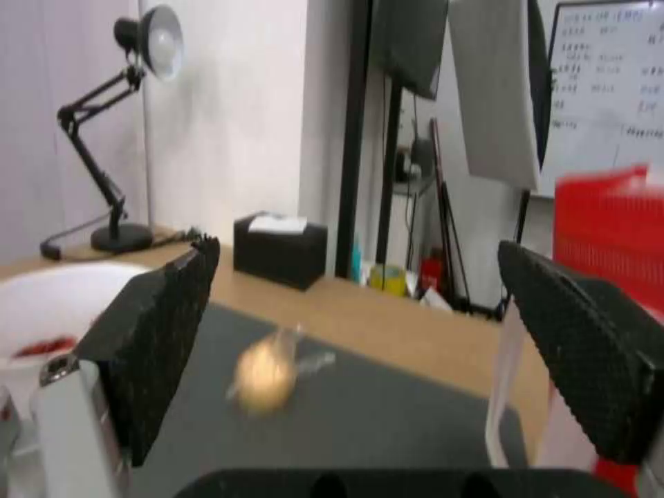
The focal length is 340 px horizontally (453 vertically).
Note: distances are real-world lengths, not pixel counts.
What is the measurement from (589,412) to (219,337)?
581 millimetres

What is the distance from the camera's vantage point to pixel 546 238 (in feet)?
8.971

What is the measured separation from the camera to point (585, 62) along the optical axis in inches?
90.81

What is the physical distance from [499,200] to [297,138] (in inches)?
100.02

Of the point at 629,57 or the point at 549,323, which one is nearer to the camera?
the point at 549,323

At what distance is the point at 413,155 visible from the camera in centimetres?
253.2

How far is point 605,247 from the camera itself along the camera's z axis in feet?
0.440

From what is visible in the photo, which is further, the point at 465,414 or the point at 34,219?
the point at 34,219

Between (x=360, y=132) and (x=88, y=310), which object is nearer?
(x=88, y=310)

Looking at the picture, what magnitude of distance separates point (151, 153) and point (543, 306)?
1186 mm

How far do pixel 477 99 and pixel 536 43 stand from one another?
0.315 m

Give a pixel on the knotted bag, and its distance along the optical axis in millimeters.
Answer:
[263, 376], 448 millimeters

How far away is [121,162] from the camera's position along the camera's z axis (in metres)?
1.067

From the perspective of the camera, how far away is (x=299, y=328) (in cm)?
64.8

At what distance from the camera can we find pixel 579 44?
2300 millimetres

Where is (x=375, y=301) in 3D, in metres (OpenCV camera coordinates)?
(0.097, 0.086, 0.783)

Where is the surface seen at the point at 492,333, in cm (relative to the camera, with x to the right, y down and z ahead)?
(33.0, 12.8, 70.1)

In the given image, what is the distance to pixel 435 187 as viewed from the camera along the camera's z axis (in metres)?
3.013
